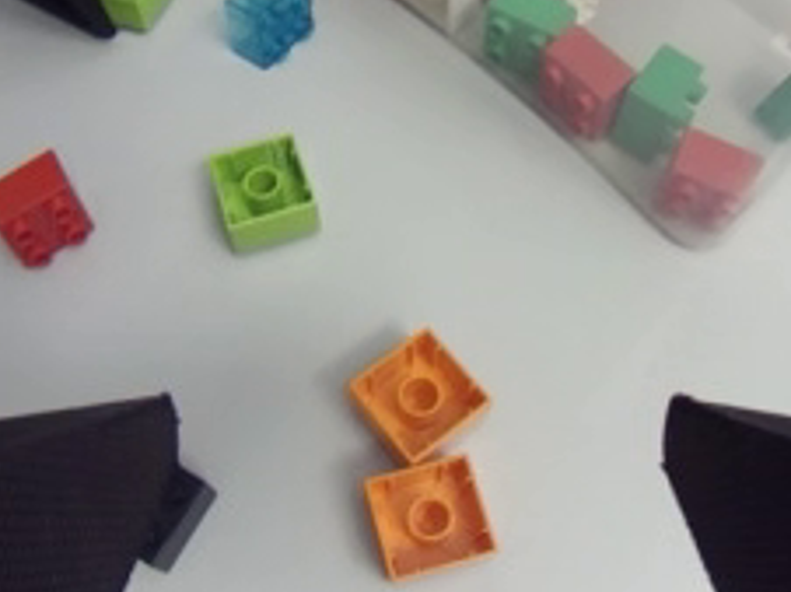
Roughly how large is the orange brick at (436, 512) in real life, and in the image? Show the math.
True size ≈ 3.2 cm
Edges: (377, 531), (481, 499)
Size in pixels = √((481 − 377)² + (531 − 499)²) = 109 px
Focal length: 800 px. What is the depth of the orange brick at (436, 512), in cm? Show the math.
Depth = focal length × true size ÷ size in pixels = 800 × 3.2 ÷ 109 = 23.5 cm
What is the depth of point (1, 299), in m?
0.264
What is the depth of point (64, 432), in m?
0.074
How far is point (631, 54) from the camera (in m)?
0.243
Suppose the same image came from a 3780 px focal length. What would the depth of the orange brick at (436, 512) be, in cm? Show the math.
Depth = focal length × true size ÷ size in pixels = 3780 × 3.2 ÷ 109 = 111.0 cm
